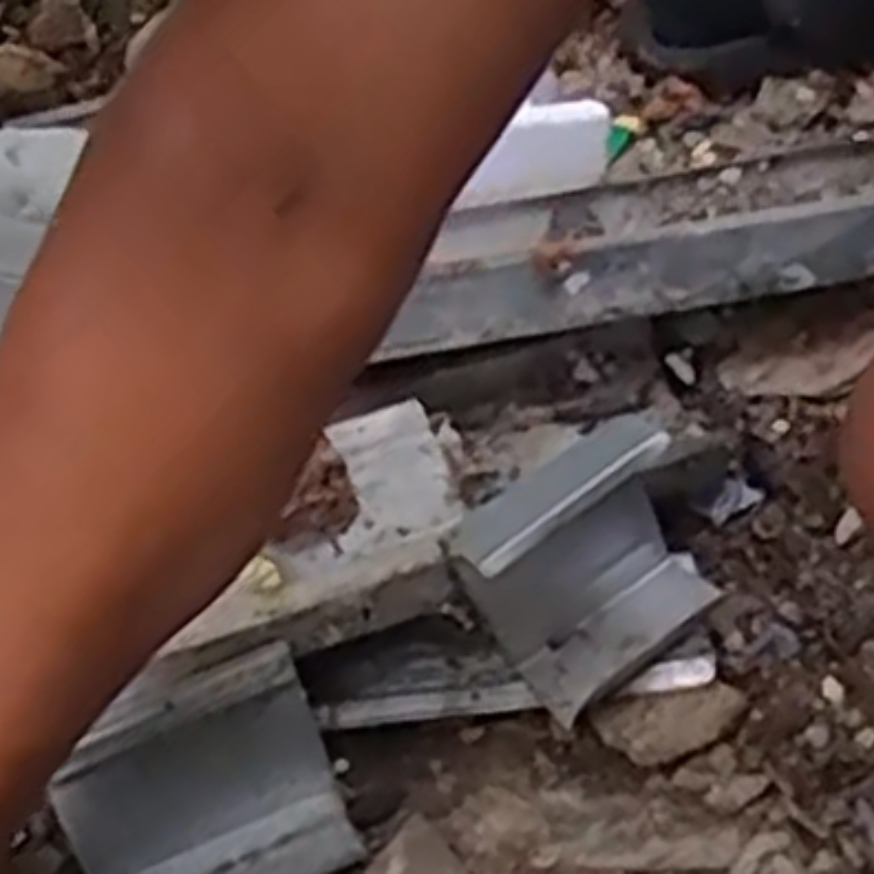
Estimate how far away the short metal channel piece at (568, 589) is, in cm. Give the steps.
Opposite edges: (461, 584), (672, 441)
Actual span ≈ 9.4 cm
Apparent span = √((672 - 461)² + (584 - 441)²) = 255 px
Focal length ≈ 1410 px
Depth = focal length · actual span / apparent span = 1410 · 9.4 / 255 = 52.0 cm
